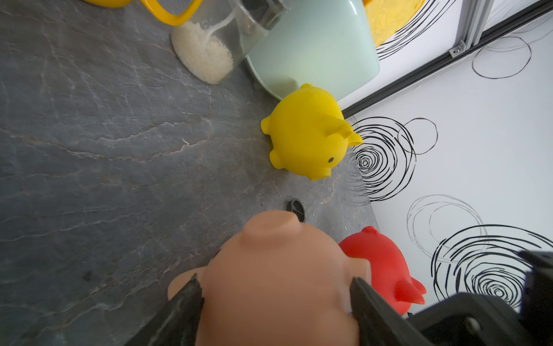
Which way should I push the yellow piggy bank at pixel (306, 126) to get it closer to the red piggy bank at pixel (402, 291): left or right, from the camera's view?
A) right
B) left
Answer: A
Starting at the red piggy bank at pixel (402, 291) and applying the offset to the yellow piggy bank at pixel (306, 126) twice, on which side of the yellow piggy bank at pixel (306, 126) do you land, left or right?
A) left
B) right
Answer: A
